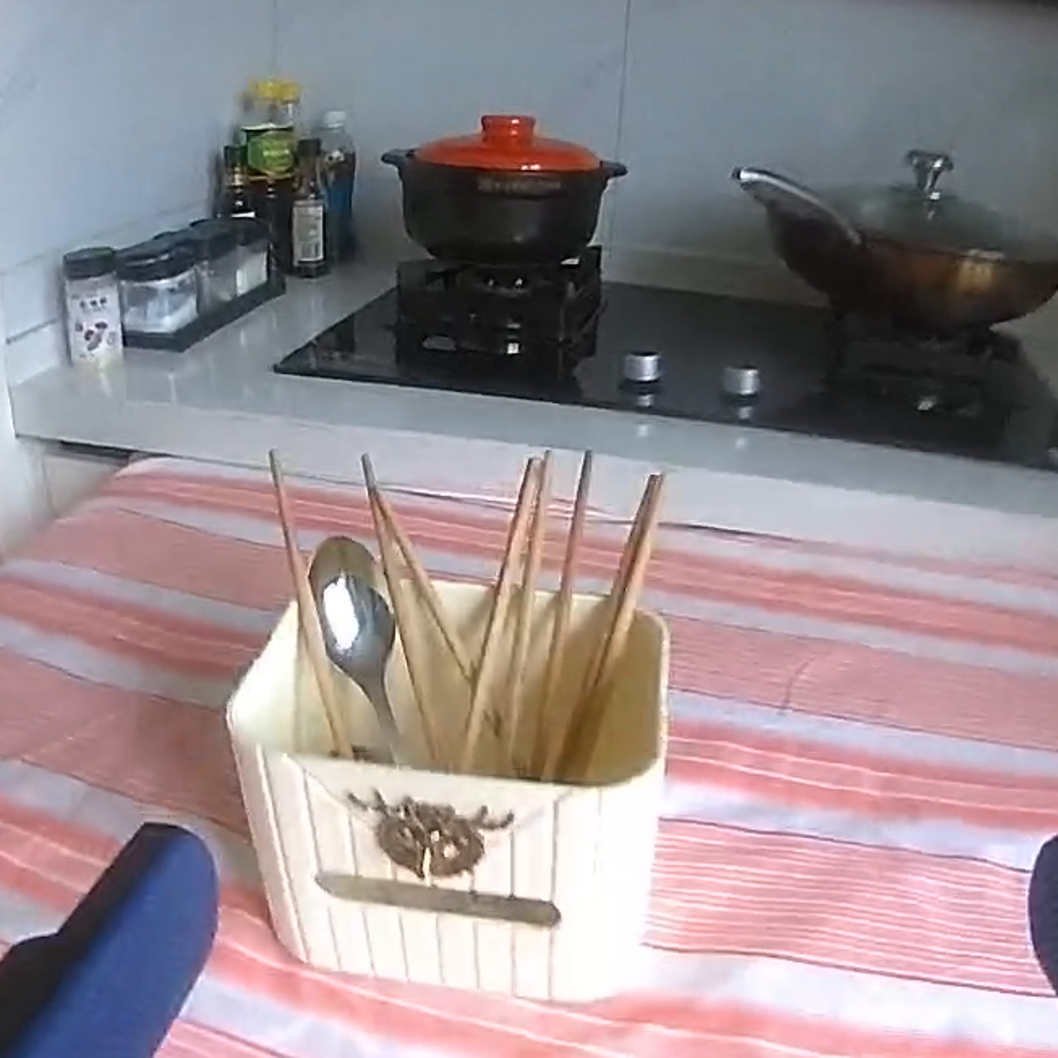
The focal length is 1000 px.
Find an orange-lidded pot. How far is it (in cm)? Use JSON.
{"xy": [501, 195], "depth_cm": 90.4}
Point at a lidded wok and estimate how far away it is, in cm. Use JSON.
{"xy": [922, 260], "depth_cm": 81.2}
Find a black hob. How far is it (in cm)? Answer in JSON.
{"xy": [687, 373], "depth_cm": 91.7}
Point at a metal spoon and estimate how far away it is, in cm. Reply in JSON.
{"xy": [355, 624], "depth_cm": 41.8}
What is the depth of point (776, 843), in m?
0.47
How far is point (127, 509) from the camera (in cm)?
71.7
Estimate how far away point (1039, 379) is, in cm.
101.2
